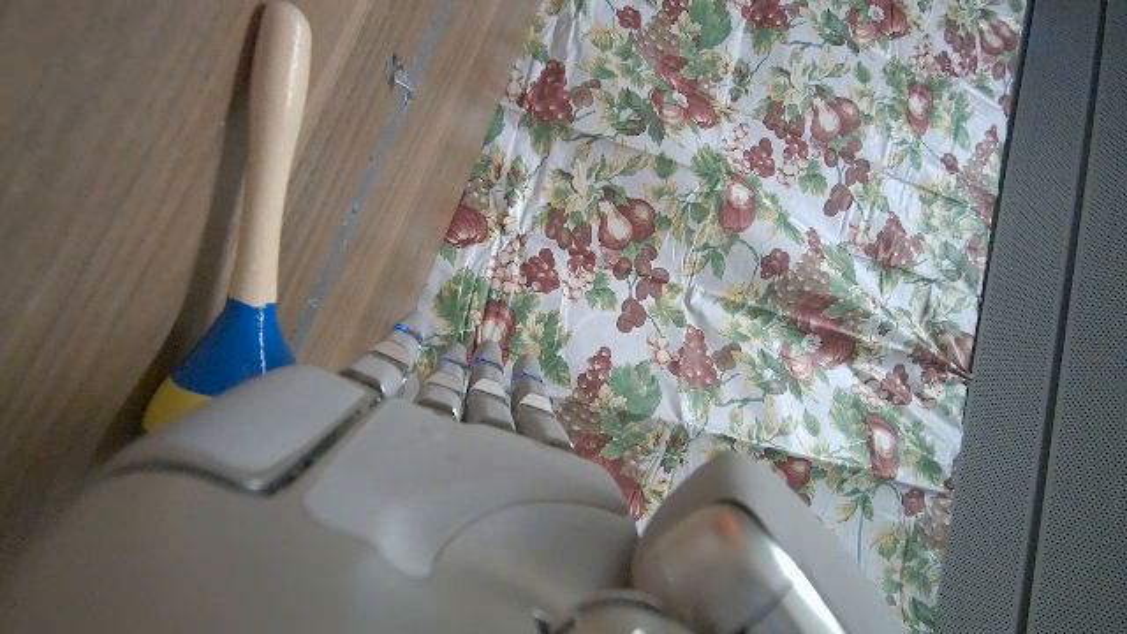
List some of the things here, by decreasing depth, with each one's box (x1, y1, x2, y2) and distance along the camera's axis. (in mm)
floral fruit-print cloth: [419, 0, 1023, 630], 585 mm
wooden maraca: [143, 2, 312, 431], 149 mm

